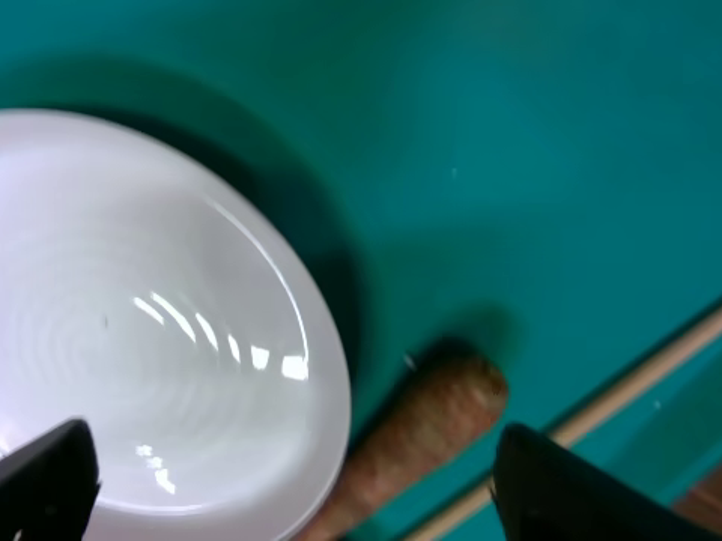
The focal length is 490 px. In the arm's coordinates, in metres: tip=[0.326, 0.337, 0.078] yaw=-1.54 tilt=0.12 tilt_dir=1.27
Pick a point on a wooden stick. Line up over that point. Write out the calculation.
Wooden stick: pixel (674, 355)
Spot straight below the gripper: (316, 300)
Offset right in the picture ~ 0.117 m
Offset up in the picture ~ -0.017 m
Picture right, in the arm's axes = (cos(yaw), sin(yaw)) = (cos(-1.54), sin(-1.54)) = (0.031, -1.000)
Picture up, in the arm's axes = (-sin(yaw), cos(yaw)) = (1.000, 0.031)
Move = offset right * picture right + offset up * picture up = 0.117 * (0.031, -1.000) + (-0.017) * (1.000, 0.031) = (-0.013, -0.118) m
Target = tip + move = (0.326, 0.337) + (-0.013, -0.118) = (0.313, 0.219) m
Distance to move = sqrt((-0.013)**2 + (-0.118)**2) = 0.119 m
Lined up already (within 0.02 m)? 0.119 >= 0.02, so no
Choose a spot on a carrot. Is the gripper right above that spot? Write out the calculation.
Carrot: pixel (450, 406)
Spot straight below the gripper: (316, 300)
Offset right in the picture ~ 0.042 m
Offset up in the picture ~ -0.026 m
Picture right, in the arm's axes = (cos(yaw), sin(yaw)) = (cos(-1.54), sin(-1.54)) = (0.031, -1.000)
Picture up, in the arm's axes = (-sin(yaw), cos(yaw)) = (1.000, 0.031)
Move = offset right * picture right + offset up * picture up = 0.042 * (0.031, -1.000) + (-0.026) * (1.000, 0.031) = (-0.025, -0.043) m
Target = tip + move = (0.326, 0.337) + (-0.025, -0.043) = (0.301, 0.294) m
Distance to move = sqrt((-0.025)**2 + (-0.043)**2) = 0.050 m
Lined up (within 0.02 m)? 0.050 >= 0.02, so no
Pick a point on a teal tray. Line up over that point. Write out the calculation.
Teal tray: pixel (500, 155)
Spot straight below the gripper: (316, 300)
Offset right in the picture ~ 0.052 m
Offset up in the picture ~ 0.045 m
Picture right, in the arm's axes = (cos(yaw), sin(yaw)) = (cos(-1.54), sin(-1.54)) = (0.031, -1.000)
Picture up, in the arm's axes = (-sin(yaw), cos(yaw)) = (1.000, 0.031)
Move = offset right * picture right + offset up * picture up = 0.052 * (0.031, -1.000) + 0.045 * (1.000, 0.031) = (0.047, -0.051) m
Target = tip + move = (0.326, 0.337) + (0.047, -0.051) = (0.373, 0.286) m
Distance to move = sqrt(0.047**2 + (-0.051)**2) = 0.069 m
Lined up already (within 0.02 m)? 0.069 >= 0.02, so no
